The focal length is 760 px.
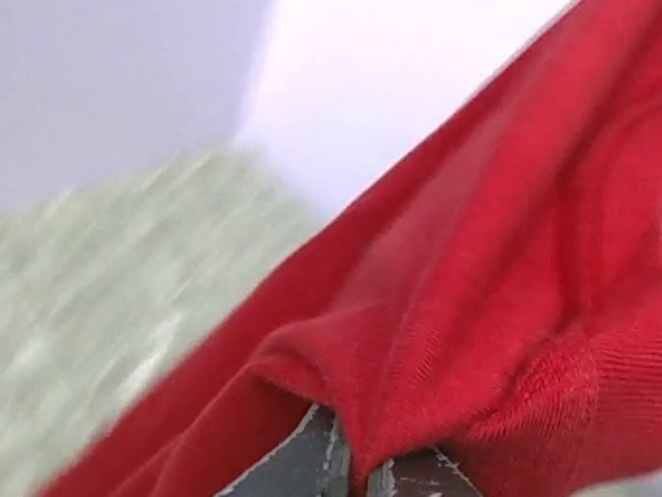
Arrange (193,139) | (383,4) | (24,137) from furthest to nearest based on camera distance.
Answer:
(193,139) → (383,4) → (24,137)

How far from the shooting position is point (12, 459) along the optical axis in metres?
0.573

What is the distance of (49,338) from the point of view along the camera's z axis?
66.5cm

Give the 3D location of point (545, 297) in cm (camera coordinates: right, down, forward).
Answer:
(4.1, 0.9, 13.9)

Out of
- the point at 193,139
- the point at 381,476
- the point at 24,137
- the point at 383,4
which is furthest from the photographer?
the point at 193,139

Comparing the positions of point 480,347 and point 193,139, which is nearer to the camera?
point 480,347

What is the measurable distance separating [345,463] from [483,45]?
0.698m

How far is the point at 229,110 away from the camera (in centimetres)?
94.2

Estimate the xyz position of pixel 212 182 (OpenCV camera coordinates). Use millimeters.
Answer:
(-135, -75, 897)

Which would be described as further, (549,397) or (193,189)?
(193,189)

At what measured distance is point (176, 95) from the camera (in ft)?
2.798

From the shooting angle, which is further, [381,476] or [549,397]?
[549,397]

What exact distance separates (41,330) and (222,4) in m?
0.381

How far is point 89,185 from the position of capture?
2.701 feet

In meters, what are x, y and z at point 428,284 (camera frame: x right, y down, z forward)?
(0.017, 0.006, 0.127)

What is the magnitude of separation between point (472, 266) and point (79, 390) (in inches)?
22.36

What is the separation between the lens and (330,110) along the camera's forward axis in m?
0.888

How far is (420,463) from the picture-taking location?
0.096 metres

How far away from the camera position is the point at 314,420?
0.115 metres

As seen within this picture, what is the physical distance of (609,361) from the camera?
5.03 inches

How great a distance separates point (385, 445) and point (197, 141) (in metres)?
0.858

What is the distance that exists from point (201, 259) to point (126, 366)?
0.164 m

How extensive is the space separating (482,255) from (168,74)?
738 mm
